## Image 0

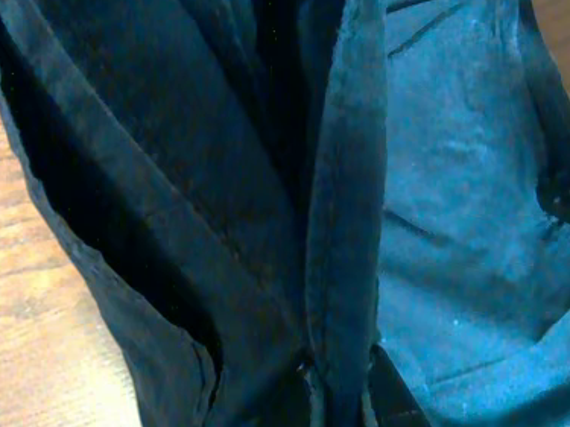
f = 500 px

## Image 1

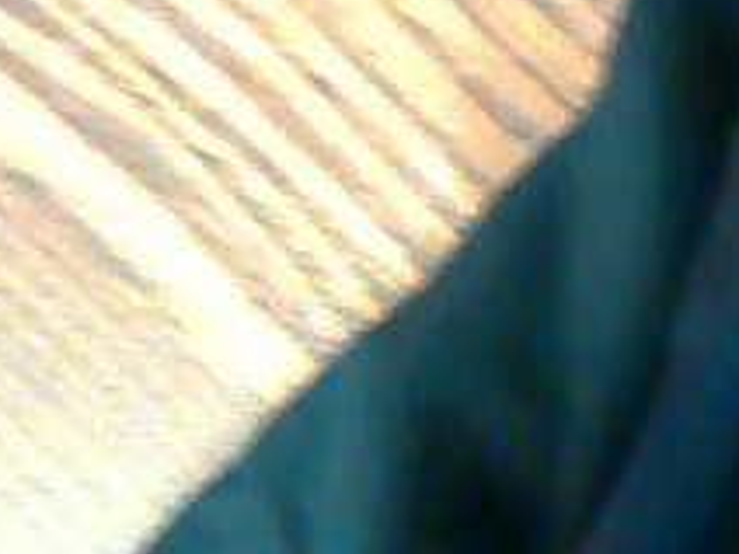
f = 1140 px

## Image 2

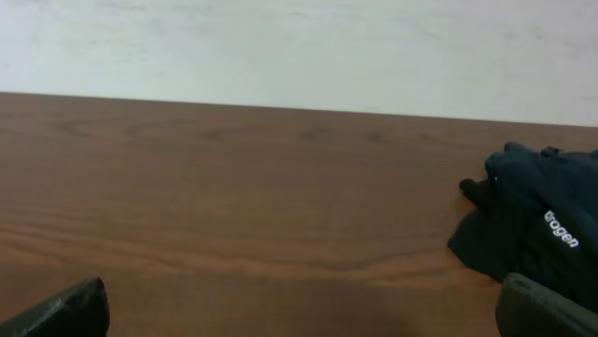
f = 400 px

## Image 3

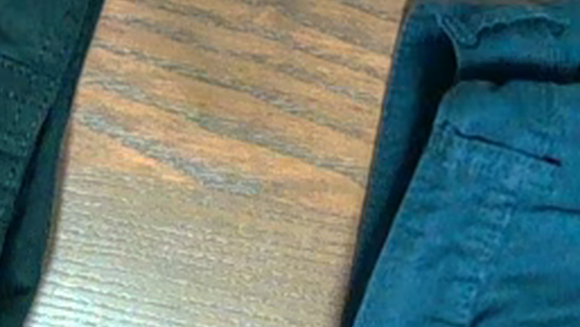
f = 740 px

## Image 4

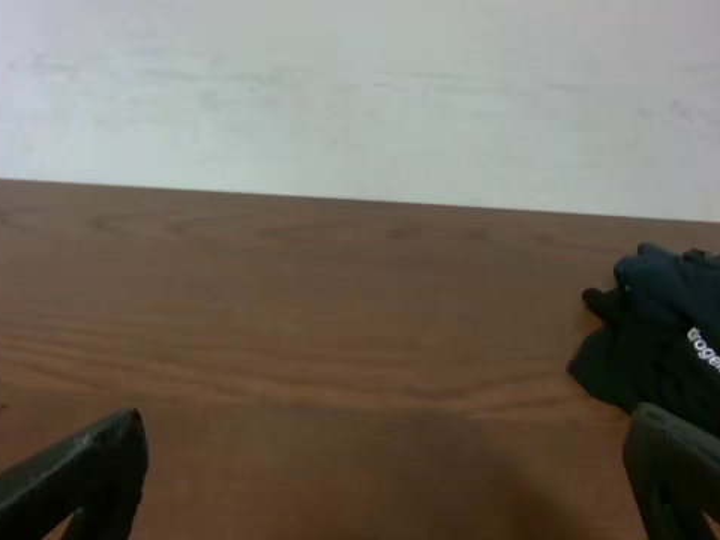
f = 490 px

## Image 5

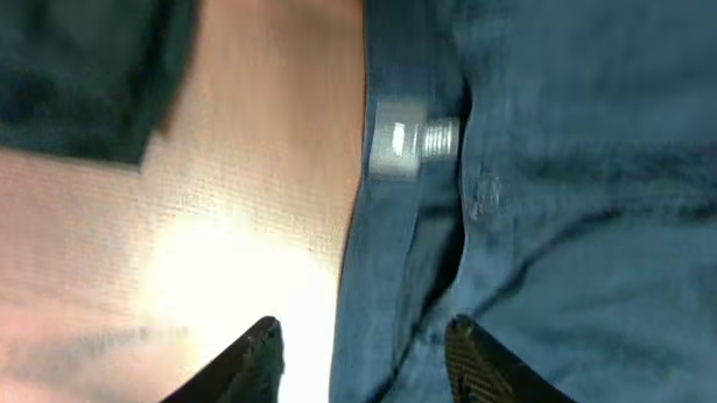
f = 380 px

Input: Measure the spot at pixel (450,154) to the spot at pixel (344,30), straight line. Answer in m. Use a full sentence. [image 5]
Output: Going straight from the spot at pixel (450,154) to the spot at pixel (344,30) covers 0.090 metres.
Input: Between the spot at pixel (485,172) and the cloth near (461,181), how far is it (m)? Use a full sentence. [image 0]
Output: The spot at pixel (485,172) lies at a distance from the cloth near (461,181) of about 0.017 metres.
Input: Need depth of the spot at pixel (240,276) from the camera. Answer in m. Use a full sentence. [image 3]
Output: The distance from the camera to the spot at pixel (240,276) is 0.270 metres.
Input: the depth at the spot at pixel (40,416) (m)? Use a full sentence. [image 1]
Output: The spot at pixel (40,416) appears at a camera distance of 0.179 metres.
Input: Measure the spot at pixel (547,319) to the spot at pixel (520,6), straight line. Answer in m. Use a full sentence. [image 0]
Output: Going straight from the spot at pixel (547,319) to the spot at pixel (520,6) covers 0.196 metres.
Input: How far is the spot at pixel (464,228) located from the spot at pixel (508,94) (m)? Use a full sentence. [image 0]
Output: Measured in 3D, the distance from the spot at pixel (464,228) to the spot at pixel (508,94) is 0.090 metres.
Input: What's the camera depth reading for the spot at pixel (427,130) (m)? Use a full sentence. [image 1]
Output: The spot at pixel (427,130) has a depth from the camera of 0.184 metres.
